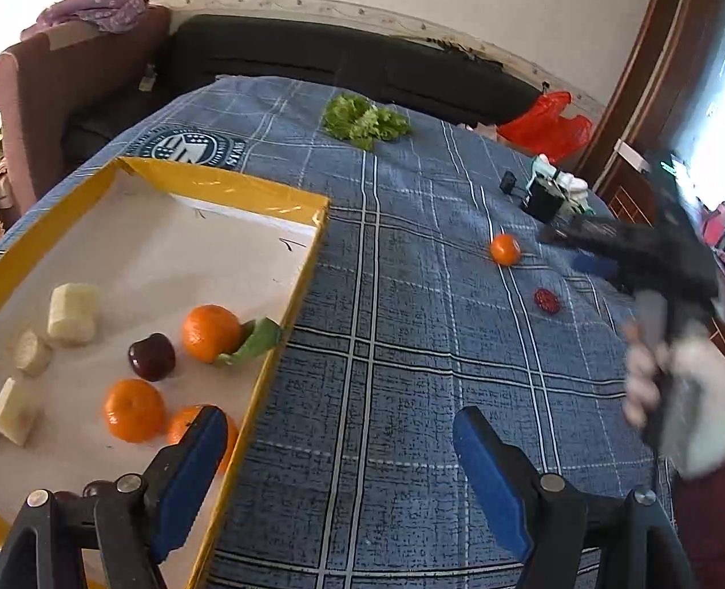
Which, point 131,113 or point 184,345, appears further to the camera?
point 131,113

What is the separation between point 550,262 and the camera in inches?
15.75

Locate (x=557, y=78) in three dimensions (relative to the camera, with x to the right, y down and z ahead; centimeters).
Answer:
(102.3, -113.1, 136.7)

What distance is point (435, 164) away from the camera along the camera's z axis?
48.7 centimetres

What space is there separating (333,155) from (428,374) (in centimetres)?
31.2

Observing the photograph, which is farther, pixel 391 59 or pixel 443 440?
pixel 391 59

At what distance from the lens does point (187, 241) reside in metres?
0.270

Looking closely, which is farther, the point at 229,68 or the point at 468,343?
the point at 229,68

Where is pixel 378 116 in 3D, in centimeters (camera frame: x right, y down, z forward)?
(2.9, -28.5, 51.3)

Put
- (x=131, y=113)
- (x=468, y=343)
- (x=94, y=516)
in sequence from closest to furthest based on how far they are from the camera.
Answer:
(x=94, y=516) < (x=468, y=343) < (x=131, y=113)

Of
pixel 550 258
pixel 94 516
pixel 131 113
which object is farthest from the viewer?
pixel 131 113

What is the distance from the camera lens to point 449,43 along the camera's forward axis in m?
1.332

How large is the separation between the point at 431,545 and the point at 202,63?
1.750 m

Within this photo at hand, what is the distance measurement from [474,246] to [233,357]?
0.291 m

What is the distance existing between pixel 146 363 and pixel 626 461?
38.4 cm

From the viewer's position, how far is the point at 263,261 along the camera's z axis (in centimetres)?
27.7

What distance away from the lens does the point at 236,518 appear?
147 millimetres

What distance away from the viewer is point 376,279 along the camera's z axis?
29.8 cm

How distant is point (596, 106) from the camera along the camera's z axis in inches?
55.63

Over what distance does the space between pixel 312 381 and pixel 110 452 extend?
0.443 feet

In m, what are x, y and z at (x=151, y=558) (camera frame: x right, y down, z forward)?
(-0.041, 0.052, 0.046)

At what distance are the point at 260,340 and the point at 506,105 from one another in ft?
5.355

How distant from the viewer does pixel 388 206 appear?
1.251 feet
